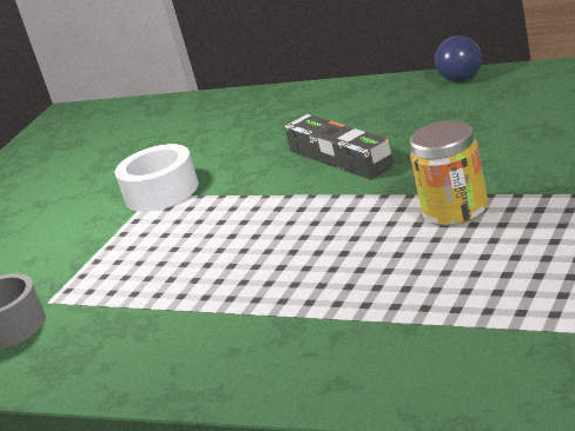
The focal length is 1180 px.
Find the depth of the box at (339,146). (in meters) Number only.

1.56

How far is the jar at (448,172) from where the picture was taken? (in meters) Number only.

1.34

Which one is closer to the lens, the point at (12,318) or the point at (336,131), in this image?

point at (12,318)

Need depth of the ball at (458,59) from the camera. (in meters) Number only.

1.70

The point at (55,146) and the point at (487,117): which of them is farther from the lens?

point at (55,146)

